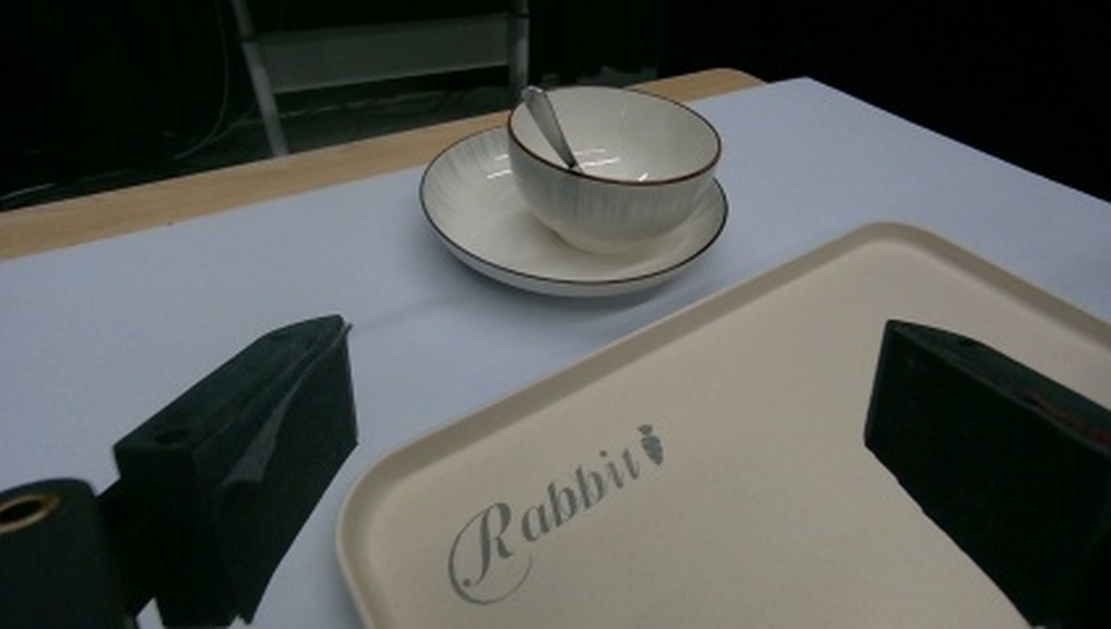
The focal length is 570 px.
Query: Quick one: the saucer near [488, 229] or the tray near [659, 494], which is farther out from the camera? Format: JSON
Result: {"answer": "saucer"}
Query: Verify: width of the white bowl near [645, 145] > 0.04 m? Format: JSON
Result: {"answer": true}
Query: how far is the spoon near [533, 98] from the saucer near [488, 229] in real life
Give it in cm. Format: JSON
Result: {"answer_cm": 8.0}
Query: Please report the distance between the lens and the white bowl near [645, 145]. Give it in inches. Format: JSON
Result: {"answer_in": 13.5}
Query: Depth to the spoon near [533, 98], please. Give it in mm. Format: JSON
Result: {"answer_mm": 308}
